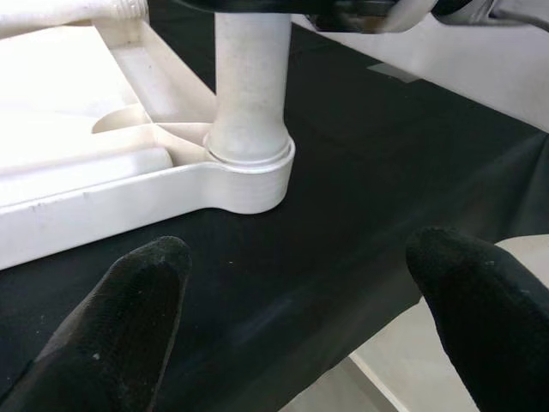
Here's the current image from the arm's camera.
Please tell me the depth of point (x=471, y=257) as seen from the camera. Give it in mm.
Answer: approx. 78 millimeters
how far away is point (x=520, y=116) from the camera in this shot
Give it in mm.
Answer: approx. 374 millimeters
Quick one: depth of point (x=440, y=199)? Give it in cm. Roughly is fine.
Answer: approx. 27 centimeters
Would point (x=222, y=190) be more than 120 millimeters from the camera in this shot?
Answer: yes
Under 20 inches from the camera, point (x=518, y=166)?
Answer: yes
